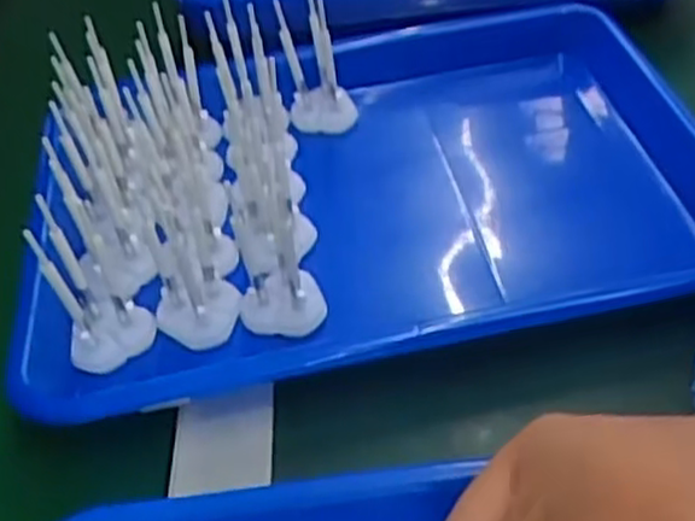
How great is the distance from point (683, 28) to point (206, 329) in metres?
0.368

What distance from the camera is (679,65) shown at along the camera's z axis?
1.782 ft

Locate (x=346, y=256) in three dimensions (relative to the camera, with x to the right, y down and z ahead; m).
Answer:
(0.000, -0.002, 0.425)

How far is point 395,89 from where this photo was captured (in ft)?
1.707

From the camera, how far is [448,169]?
0.461m

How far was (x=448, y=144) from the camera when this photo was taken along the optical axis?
48.5 centimetres

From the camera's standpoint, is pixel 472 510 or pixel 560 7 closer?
pixel 472 510

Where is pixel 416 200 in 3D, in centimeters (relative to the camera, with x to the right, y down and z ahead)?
(3.7, -3.1, 45.4)

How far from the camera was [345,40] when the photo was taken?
0.527 m

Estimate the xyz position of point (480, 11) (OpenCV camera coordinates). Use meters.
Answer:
(0.082, -0.152, 0.533)

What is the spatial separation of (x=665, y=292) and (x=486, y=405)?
8.9 cm

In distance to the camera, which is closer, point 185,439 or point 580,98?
point 185,439

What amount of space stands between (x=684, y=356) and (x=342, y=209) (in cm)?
18.5

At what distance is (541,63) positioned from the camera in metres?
0.536

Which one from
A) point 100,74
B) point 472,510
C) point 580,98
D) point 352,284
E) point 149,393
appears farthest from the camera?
point 580,98

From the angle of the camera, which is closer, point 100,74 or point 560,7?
point 100,74

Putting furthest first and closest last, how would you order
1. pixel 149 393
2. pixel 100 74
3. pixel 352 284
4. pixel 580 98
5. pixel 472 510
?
1. pixel 580 98
2. pixel 100 74
3. pixel 352 284
4. pixel 149 393
5. pixel 472 510

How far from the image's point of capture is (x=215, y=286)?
397 mm

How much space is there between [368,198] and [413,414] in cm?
13.8

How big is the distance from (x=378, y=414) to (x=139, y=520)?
0.355ft

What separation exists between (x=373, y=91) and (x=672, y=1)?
204mm

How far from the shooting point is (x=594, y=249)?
1.356ft

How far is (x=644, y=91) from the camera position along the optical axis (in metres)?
0.529
